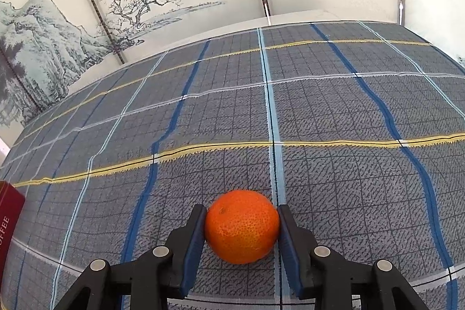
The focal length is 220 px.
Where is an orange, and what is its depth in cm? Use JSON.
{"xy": [242, 224], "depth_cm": 9.4}
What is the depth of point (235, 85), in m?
0.244
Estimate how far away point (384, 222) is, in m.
0.105
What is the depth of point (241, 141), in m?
0.180
